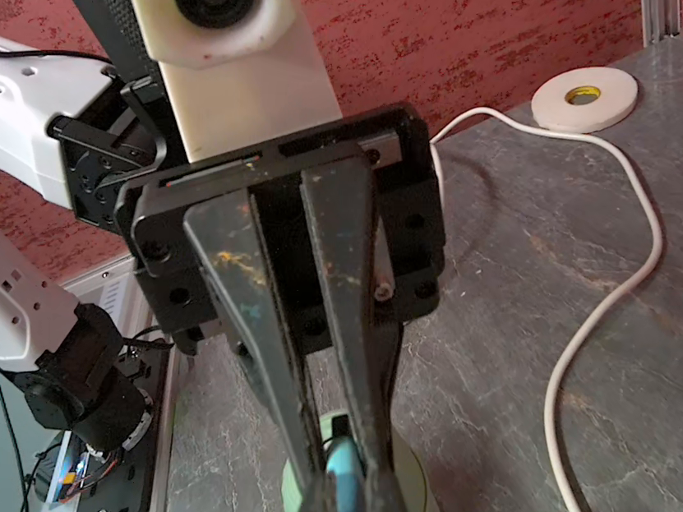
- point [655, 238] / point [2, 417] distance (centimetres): 73.6
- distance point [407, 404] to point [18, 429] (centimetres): 45.8
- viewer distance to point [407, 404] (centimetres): 49.1
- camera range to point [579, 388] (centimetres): 44.2
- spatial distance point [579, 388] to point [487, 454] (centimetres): 8.7
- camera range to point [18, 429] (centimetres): 65.9
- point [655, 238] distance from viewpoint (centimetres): 49.8
